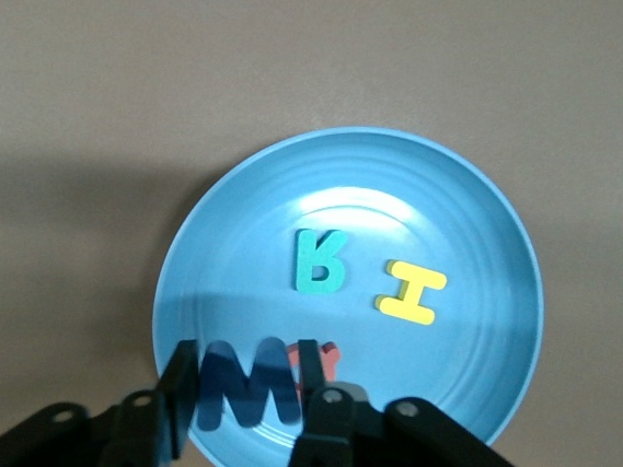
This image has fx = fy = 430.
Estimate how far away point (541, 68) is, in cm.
23.3
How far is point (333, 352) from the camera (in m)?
0.225
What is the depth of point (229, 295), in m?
0.223
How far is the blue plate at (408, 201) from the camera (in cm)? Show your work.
Physical size ≈ 18.6 cm
Edge pixels: (181, 229), (542, 308)
Apparent size = sqrt((542 - 181)^2 + (308 - 229)^2) = 370 px
Distance from the camera = focal length * physical size / apparent size = 430 * 18.6 / 370 = 21.6 cm
